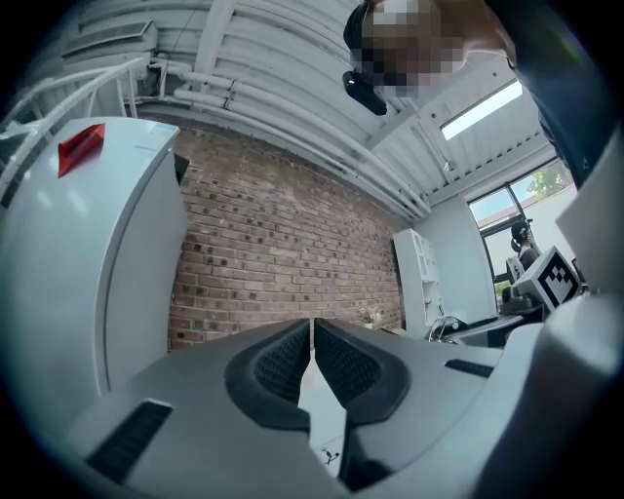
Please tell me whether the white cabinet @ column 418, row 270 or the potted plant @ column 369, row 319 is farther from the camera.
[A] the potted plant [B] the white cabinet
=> B
